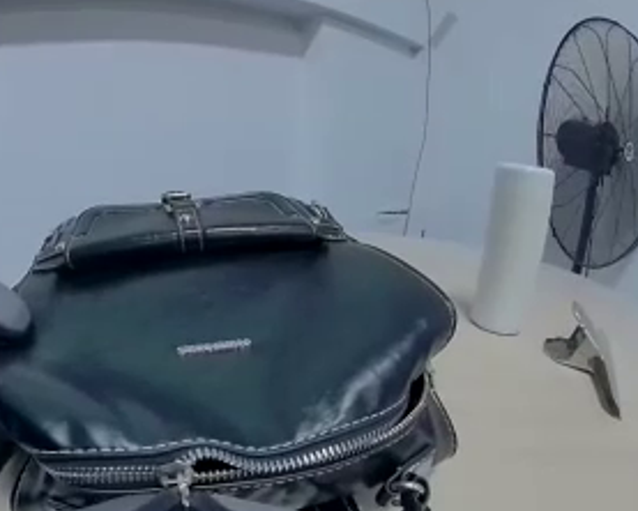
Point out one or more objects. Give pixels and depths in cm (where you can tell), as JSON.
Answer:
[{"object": "white roll", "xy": [510, 247]}, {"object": "standing fan", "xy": [599, 118]}, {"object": "bag", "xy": [208, 334], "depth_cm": 16.4}, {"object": "zipper slider", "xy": [183, 484]}]

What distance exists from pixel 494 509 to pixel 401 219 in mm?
1631

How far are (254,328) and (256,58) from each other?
1221 millimetres

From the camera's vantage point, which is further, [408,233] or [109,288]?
[408,233]

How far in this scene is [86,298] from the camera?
17.7 centimetres

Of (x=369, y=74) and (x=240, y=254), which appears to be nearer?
(x=240, y=254)

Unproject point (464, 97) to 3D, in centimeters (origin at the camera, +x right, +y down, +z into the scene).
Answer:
(63.2, -66.2, 152.1)

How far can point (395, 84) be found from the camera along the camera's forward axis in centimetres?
156.7

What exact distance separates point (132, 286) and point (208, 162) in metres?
0.98

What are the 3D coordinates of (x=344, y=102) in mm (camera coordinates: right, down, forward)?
(118, -591, 1401)

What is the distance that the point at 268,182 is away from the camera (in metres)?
1.28

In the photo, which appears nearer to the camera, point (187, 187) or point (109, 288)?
point (109, 288)

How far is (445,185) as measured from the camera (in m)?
1.61

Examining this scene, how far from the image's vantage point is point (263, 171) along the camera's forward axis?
49.45 inches

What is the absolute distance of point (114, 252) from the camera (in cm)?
21.4

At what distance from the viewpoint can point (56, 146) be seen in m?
0.74

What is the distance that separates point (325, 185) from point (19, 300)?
1354 mm

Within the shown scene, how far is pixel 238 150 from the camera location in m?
1.17
